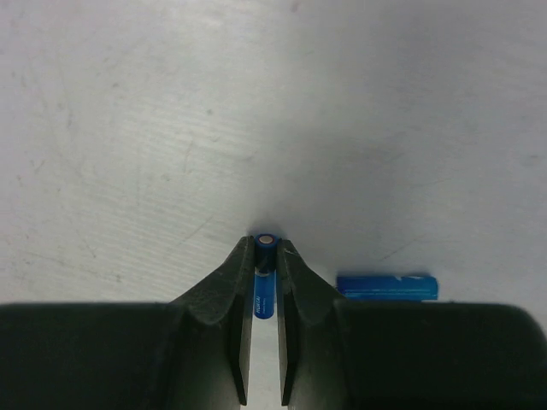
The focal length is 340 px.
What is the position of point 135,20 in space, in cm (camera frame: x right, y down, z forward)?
(-4.6, -6.2, 11.3)

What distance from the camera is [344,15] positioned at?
0.346 feet

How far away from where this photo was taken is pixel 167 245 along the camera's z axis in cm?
15.6

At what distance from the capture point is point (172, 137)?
131 mm

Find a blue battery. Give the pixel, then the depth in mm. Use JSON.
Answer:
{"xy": [266, 278], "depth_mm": 142}

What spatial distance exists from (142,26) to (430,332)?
124 mm

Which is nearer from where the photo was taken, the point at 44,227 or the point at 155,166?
the point at 155,166

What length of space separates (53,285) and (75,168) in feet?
0.25

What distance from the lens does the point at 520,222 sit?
0.13 metres

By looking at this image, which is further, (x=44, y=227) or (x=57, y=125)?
(x=44, y=227)

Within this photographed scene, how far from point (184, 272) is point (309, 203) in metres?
0.07

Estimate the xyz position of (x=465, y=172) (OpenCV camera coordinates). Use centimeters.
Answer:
(7.2, -1.2, 12.5)

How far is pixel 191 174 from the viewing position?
13.8 cm

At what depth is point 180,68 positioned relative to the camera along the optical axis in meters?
0.12

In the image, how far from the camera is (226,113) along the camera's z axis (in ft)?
0.41

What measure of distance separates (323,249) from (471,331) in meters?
0.12

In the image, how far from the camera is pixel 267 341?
0.589 feet

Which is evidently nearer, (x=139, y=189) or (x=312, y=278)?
(x=312, y=278)
